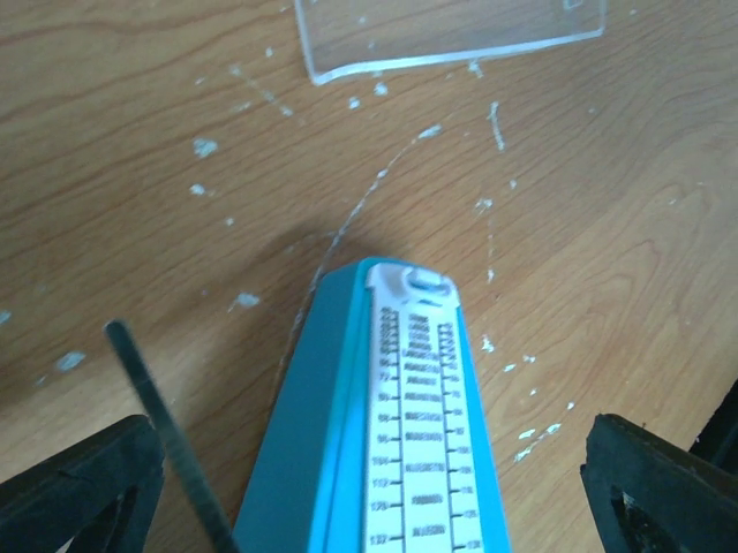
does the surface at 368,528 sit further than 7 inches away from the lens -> no
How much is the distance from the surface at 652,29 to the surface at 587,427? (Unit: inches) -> 8.3 inches
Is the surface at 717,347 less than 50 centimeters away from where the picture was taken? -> yes
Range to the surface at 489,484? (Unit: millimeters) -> 128 millimeters
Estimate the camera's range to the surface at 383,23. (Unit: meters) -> 0.154 meters
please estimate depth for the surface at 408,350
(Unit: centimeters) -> 12.5 centimeters
